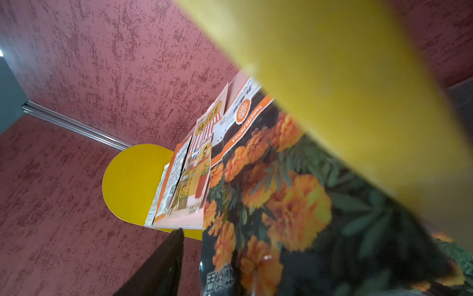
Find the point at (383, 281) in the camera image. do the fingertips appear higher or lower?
In the camera image, the fingertips appear higher than the point at (383, 281).

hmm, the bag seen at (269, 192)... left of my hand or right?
From what I can see, right.

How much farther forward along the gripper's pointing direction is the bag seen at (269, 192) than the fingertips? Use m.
0.007 m in the pointing direction.

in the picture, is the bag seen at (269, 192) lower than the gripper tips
No.

